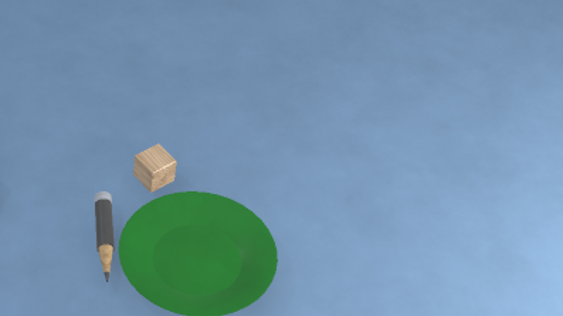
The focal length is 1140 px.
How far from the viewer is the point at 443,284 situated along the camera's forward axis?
1223 mm

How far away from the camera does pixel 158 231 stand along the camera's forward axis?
120.3cm

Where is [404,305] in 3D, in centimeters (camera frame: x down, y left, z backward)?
(15.4, -12.8, -119.5)

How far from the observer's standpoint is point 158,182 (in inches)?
48.93

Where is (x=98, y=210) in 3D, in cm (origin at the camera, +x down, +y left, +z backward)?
(5.6, 19.4, -119.9)

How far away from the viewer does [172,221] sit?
1.22m

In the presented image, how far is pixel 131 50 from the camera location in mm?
1403

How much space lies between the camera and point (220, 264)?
1190mm

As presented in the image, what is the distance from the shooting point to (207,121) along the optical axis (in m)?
1.34

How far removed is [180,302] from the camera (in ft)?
3.73

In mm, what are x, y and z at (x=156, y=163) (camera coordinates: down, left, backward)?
(6, 136, -1234)

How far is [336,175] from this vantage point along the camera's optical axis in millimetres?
1309
